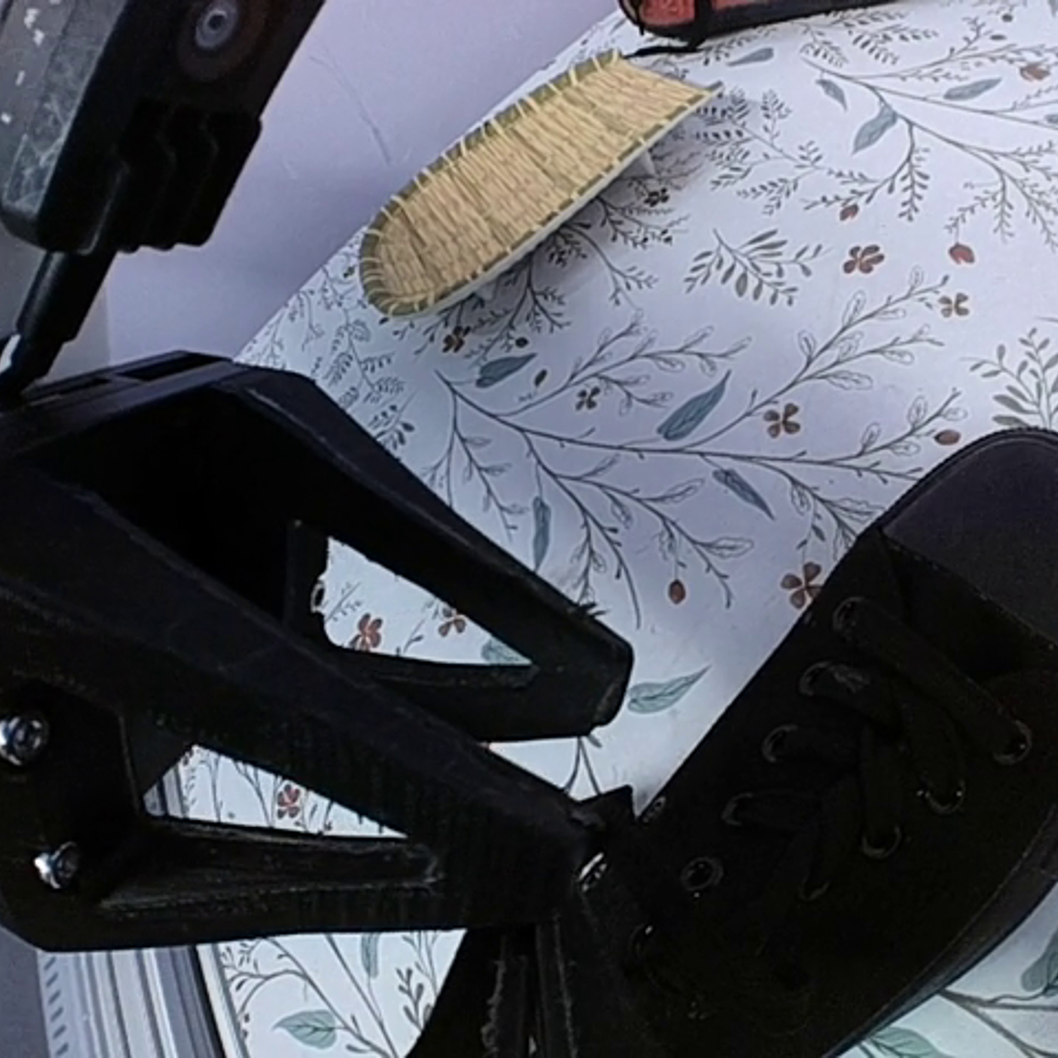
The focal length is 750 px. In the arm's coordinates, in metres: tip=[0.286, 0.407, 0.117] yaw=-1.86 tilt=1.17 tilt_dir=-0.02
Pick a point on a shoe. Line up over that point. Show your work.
Shoe: pixel (911, 772)
Going straight down, the gripper lands at: (531, 909)
Gap right in the image ≈ 0.049 m
Gap up in the image ≈ 0.023 m
Image right, in the arm's axes = (cos(yaw), sin(yaw)) = (cos(-1.86), sin(-1.86)) = (-0.285, -0.958)
Image up, in the arm's axes = (-sin(yaw), cos(yaw)) = (0.958, -0.285)
Move = gap right · image right + gap up · image up = 0.049 · (-0.285, -0.958) + 0.023 · (0.958, -0.285) = (0.008, -0.053) m
Goal = tip + move = (0.286, 0.407) + (0.008, -0.053) = (0.294, 0.354) m
Distance to move = √(0.008² + (-0.053)²) = 0.054 m
Lined up before moving (within 0.02 m)? 0.054 ≥ 0.02, so no
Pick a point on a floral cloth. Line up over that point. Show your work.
Floral cloth: pixel (931, 230)
Going straight down, the gripper lands at: (531, 909)
Gap right in the image ≈ 0.123 m
Gap up in the image ≈ 0.218 m
Image right, in the arm's axes = (cos(yaw), sin(yaw)) = (cos(-1.86), sin(-1.86)) = (-0.285, -0.958)
Image up, in the arm's axes = (-sin(yaw), cos(yaw)) = (0.958, -0.285)
Move = gap right · image right + gap up · image up = 0.123 · (-0.285, -0.958) + 0.218 · (0.958, -0.285) = (0.174, -0.180) m
Goal = tip + move = (0.286, 0.407) + (0.174, -0.180) = (0.460, 0.227) m
Distance to move = √(0.174² + (-0.180)²) = 0.250 m
Lined up before moving (within 0.02 m)? 0.250 ≥ 0.02, so no
